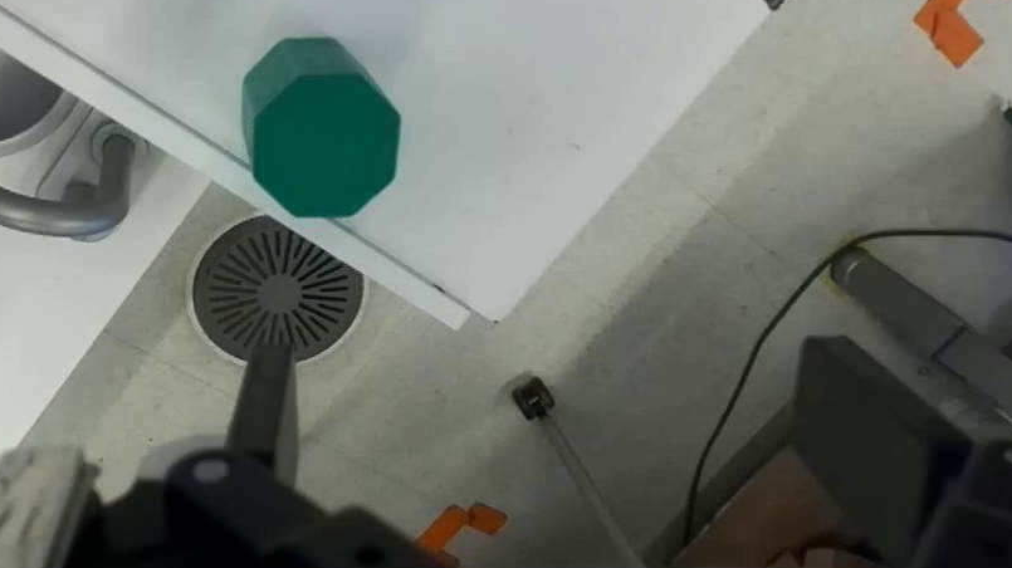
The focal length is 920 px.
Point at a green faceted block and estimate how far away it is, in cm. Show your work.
Position in the image: (319, 120)
Endpoints: (258, 181), (371, 79)
Span in the image = sqrt((371 - 258)^2 + (181 - 79)^2) = 152 px
Real span ≈ 3.7 cm
Distance from the camera = focal length * real span / span in the image = 920 * 3.7 / 152 = 22.4 cm
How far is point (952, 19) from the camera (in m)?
1.23
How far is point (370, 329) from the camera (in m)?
1.28
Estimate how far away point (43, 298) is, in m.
0.67
